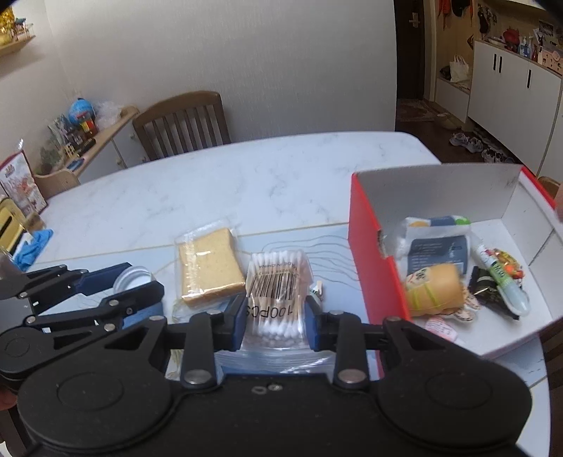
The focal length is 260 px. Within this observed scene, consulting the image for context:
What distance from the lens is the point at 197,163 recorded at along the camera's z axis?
1.807 feet

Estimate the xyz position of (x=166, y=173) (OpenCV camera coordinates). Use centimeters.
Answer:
(-25.1, -15.6, 55.3)

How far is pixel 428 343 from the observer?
0.069 metres

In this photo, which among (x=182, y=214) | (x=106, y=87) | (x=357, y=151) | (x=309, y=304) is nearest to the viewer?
(x=309, y=304)

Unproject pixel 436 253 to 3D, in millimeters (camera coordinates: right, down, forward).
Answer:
(180, 15, 256)

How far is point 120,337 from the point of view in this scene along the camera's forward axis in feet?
0.229

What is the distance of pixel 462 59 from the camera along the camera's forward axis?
1.624 m

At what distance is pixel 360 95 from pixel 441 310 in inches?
46.40

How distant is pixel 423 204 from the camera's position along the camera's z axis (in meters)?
0.291

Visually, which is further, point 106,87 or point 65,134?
point 106,87

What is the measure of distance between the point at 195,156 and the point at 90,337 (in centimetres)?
54.2

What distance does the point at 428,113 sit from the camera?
2165 millimetres

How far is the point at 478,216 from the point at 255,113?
1.082 metres

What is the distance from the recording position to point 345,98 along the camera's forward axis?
1.090 m

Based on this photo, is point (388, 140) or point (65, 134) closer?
point (388, 140)

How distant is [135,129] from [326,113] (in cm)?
91.8

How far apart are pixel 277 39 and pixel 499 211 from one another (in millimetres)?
1056

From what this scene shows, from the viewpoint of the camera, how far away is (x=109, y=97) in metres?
0.964

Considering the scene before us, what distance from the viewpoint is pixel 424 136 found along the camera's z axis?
1924 mm

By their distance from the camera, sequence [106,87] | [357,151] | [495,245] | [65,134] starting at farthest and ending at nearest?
[106,87], [65,134], [357,151], [495,245]

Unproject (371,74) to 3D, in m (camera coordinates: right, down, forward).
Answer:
(0.448, -0.781, 0.991)

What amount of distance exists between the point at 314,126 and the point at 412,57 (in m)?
2.109

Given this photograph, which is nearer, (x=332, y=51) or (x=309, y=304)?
(x=309, y=304)
